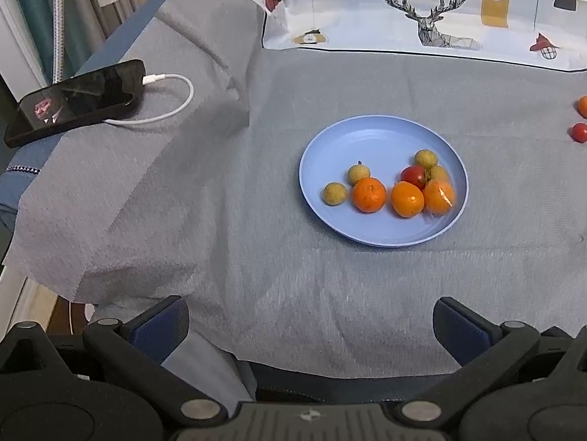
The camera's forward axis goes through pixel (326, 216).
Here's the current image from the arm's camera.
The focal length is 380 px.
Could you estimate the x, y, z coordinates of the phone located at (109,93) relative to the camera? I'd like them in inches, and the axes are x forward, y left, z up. (12.1, 7.7, 4.3)
